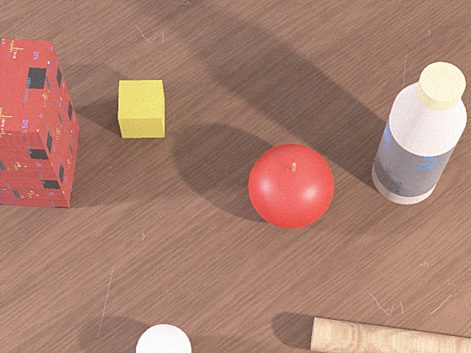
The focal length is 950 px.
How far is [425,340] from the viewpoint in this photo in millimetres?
688

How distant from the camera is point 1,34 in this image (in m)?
0.819

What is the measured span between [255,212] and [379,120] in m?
0.132

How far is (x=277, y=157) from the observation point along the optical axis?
71.2 centimetres

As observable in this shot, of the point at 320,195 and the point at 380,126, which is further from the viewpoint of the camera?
the point at 380,126

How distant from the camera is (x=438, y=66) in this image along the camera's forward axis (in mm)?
636

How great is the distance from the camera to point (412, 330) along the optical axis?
2.288 ft

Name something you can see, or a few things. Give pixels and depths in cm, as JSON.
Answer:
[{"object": "bottle", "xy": [420, 134], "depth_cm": 65.7}]

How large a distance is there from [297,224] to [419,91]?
145 millimetres

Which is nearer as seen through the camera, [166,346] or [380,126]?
[166,346]

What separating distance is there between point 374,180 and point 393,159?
6.2 cm

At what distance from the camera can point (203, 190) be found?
76.2 cm

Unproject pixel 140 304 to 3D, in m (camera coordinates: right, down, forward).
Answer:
(-0.072, 0.097, 0.723)

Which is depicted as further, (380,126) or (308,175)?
(380,126)

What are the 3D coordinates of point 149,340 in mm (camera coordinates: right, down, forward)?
(-61, 116, 674)

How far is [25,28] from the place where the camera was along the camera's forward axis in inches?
32.37

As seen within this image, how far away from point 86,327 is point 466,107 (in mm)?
358

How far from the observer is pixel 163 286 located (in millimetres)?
729
